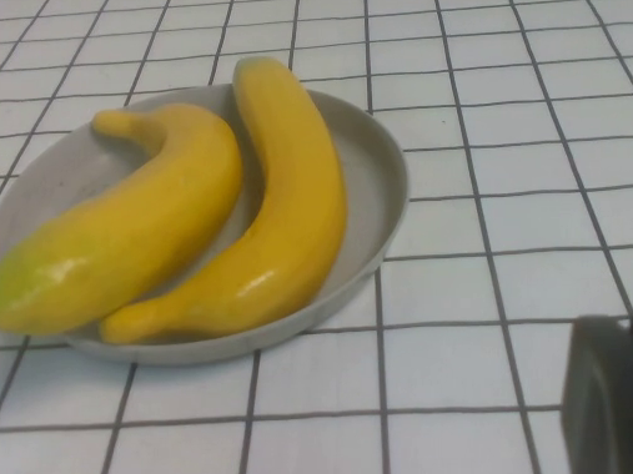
Estimate the distance between the camera and the grey plate seen at (377,175).
[1] 37 cm [2] 64 cm [3] 21 cm
-> 1
By what amount is the spot at pixel (132,66) deeper than the spot at pixel (446,317)?
[1] 5 cm [2] 19 cm [3] 2 cm [4] 9 cm
-> 2
the depth at the spot at pixel (8,255)?
[1] 69 cm [2] 43 cm [3] 17 cm [4] 27 cm
-> 4
Can you tell how far the spot at pixel (466,455) is from the camera?
[1] 112 cm [2] 53 cm [3] 25 cm [4] 235 cm
-> 3
Depth to the spot at pixel (276,77), please.
[1] 82 cm [2] 121 cm [3] 56 cm [4] 38 cm
-> 4
Looking at this photo, what's the depth of the bananas seen at (130,232)?
[1] 119 cm [2] 28 cm [3] 58 cm [4] 244 cm
-> 2
need distance the grey plate seen at (377,175) to the bananas seen at (130,232)
[1] 25 cm [2] 7 cm [3] 13 cm
-> 3
